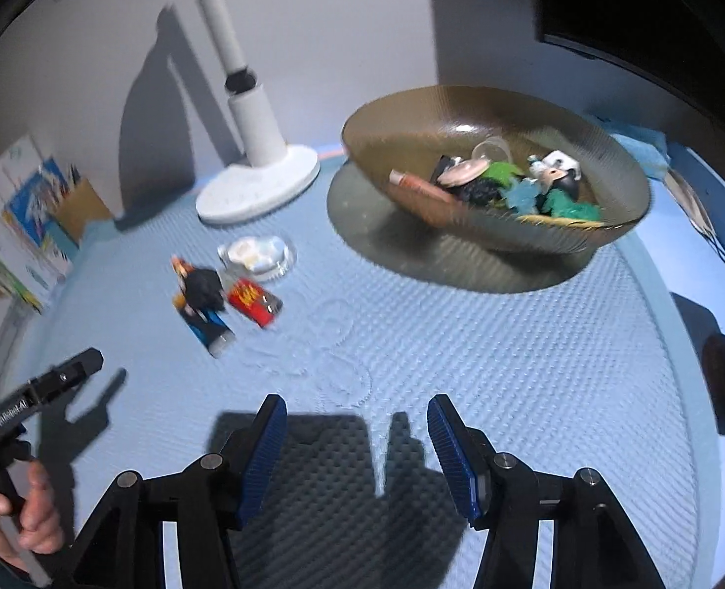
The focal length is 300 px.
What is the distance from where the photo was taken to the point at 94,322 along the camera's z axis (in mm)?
252

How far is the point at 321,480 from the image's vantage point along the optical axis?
0.451 ft

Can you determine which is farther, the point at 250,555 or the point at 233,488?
the point at 250,555

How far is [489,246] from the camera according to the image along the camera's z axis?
185 mm

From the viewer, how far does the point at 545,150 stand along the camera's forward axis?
0.288 m

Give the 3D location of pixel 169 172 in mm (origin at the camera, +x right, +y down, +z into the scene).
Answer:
(-317, -210, 401)

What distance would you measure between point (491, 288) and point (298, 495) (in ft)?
0.578

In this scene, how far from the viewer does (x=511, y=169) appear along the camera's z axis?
24.5 cm

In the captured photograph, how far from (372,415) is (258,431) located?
0.088 m

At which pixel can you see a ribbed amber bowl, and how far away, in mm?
(494,219), 145 mm

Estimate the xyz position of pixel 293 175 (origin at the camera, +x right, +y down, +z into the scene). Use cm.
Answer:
(-7.3, -12.9, 30.4)

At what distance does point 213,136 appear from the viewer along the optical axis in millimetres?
366

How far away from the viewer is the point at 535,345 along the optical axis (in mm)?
164

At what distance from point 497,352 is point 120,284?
39.1 cm

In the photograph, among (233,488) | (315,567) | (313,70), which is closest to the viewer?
(233,488)

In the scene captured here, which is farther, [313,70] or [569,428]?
[313,70]

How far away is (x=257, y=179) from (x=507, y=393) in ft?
1.062

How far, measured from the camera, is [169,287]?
0.840 feet
